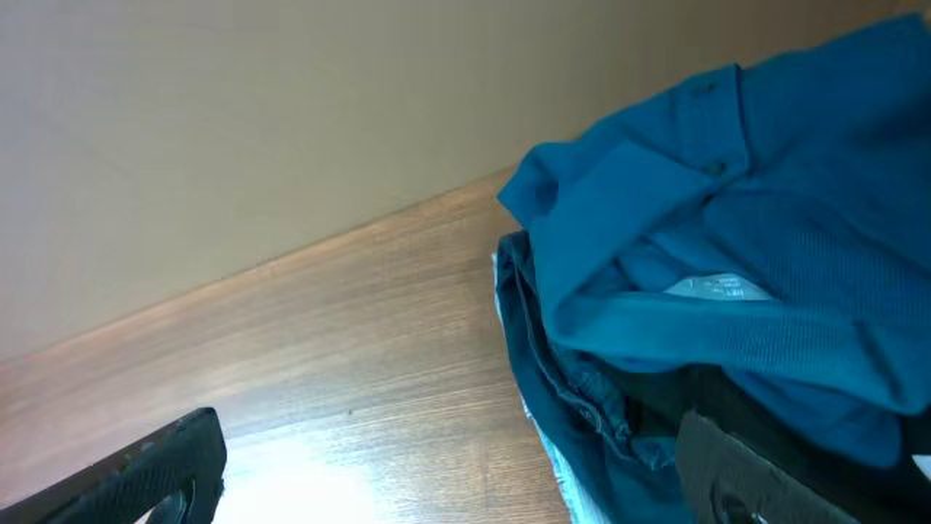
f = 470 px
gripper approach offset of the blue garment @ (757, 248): 139 millimetres
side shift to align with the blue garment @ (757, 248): Right: 143 millimetres
